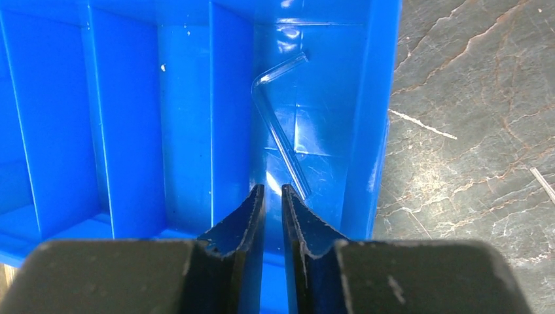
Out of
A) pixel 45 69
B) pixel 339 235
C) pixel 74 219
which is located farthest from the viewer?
pixel 74 219

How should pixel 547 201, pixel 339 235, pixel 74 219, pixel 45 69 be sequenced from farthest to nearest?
1. pixel 74 219
2. pixel 45 69
3. pixel 547 201
4. pixel 339 235

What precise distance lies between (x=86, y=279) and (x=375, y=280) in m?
0.032

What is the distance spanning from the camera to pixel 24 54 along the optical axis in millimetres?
208

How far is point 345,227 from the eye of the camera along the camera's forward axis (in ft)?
0.431

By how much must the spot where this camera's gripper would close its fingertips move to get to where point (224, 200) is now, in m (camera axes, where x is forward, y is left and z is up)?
(0.038, 0.032, -0.011)

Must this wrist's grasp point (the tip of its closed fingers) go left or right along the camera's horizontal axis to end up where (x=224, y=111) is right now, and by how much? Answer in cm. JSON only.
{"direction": "left", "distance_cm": 3.0}

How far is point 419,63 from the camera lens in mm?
179

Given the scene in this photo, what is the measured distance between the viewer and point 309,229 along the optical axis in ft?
0.282

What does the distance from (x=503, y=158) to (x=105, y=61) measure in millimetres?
261

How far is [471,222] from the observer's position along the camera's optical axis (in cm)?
19.0

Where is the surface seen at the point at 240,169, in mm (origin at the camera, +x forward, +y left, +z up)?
(208, 26, -8)

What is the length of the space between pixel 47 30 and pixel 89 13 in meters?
0.087

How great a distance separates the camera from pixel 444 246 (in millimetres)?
34

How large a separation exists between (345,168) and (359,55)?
0.077m

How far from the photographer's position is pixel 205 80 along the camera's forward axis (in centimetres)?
22.1

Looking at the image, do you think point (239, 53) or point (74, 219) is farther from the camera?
point (74, 219)

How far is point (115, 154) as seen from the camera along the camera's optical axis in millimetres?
197

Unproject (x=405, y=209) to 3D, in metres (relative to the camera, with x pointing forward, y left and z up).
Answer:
(0.202, -0.093, -0.037)

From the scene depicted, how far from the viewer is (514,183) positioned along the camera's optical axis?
0.178 metres

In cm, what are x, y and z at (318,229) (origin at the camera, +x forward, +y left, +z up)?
(8.6, -1.3, -2.2)

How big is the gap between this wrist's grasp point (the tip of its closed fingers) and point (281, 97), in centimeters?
8.4

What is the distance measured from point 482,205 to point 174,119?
0.776 ft

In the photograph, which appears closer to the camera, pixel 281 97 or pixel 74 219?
pixel 281 97

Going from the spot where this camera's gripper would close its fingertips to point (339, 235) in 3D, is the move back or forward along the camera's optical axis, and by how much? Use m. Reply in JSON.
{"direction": "back", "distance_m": 0.068}

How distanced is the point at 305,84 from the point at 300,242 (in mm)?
145

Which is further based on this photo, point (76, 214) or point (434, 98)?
point (76, 214)
